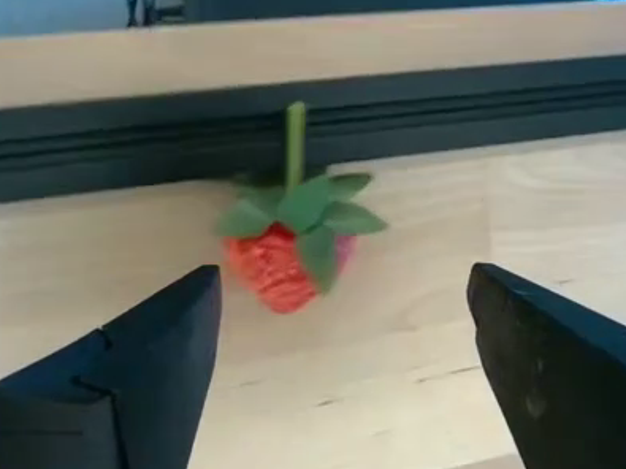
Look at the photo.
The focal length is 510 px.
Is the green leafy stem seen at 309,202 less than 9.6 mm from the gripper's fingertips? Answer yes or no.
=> no
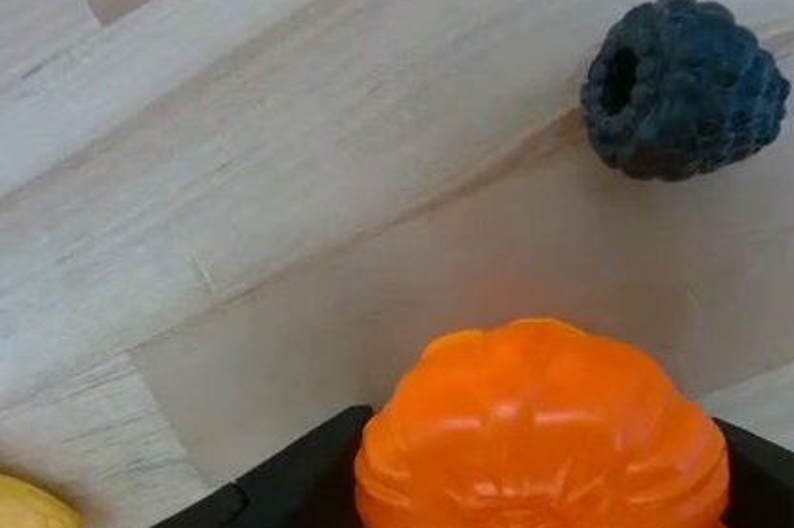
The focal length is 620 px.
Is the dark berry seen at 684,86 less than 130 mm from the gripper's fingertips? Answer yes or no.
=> yes
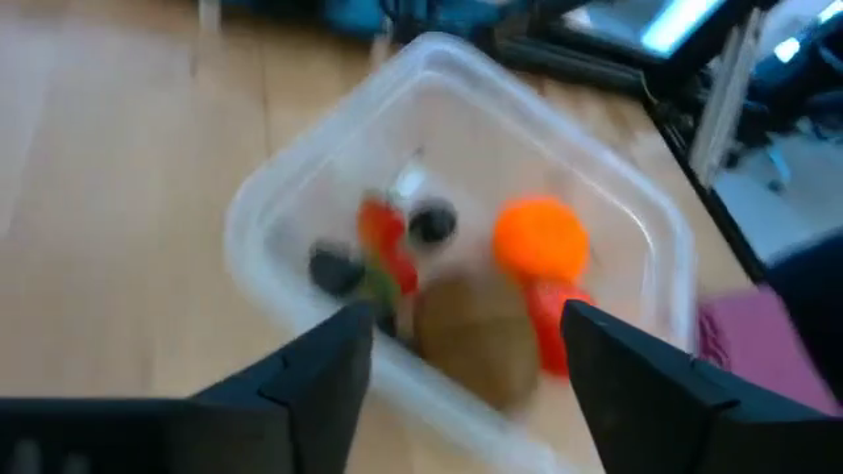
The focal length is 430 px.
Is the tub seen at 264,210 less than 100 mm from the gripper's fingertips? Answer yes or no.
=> yes
